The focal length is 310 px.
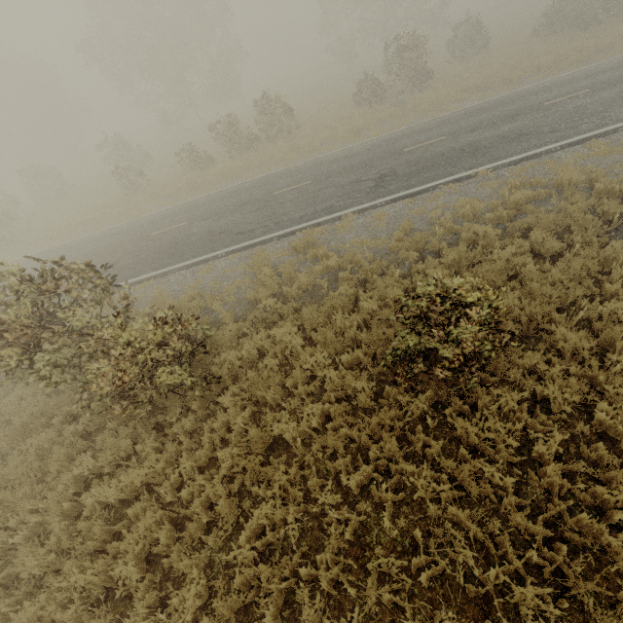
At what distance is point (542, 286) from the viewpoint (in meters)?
5.95

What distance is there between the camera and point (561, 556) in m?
3.41

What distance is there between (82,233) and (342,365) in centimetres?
1921

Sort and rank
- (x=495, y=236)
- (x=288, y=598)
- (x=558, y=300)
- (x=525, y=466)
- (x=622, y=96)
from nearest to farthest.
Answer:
(x=288, y=598) < (x=525, y=466) < (x=558, y=300) < (x=495, y=236) < (x=622, y=96)

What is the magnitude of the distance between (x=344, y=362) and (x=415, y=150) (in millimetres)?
10778

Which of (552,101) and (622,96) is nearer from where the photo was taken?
(622,96)

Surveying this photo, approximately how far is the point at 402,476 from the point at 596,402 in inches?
123

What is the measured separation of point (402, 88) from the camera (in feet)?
76.0

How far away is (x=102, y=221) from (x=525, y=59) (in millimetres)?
27810

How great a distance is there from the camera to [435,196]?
33.2 ft

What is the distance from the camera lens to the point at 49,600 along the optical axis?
450 centimetres

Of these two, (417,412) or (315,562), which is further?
(417,412)

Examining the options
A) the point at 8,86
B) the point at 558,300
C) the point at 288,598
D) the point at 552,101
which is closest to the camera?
the point at 288,598

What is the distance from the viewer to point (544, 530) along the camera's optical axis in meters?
3.58

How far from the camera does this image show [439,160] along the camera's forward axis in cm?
1161

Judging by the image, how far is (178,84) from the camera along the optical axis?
29.7 metres

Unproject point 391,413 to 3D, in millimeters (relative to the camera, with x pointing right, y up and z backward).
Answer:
(1243, -1574, -4820)

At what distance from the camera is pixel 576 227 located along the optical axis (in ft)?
22.7

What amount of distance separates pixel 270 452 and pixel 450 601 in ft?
10.3

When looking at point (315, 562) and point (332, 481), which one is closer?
point (315, 562)

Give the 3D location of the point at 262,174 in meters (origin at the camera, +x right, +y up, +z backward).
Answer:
(-2.71, 7.55, -17.20)
